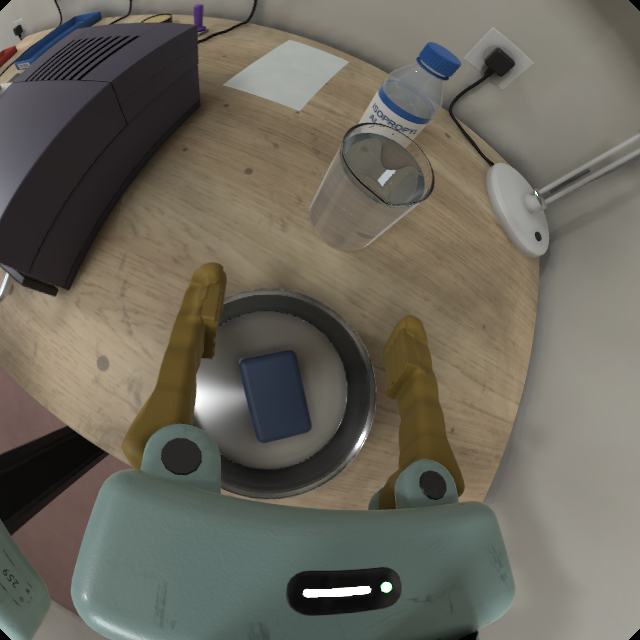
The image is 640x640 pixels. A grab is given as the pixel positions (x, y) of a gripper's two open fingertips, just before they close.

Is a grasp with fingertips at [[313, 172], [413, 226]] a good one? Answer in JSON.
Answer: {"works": true}

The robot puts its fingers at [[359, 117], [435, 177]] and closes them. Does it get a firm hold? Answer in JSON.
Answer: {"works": false, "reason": "misses"}

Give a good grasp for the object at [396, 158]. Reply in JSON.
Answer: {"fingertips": [[320, 155], [410, 225]]}

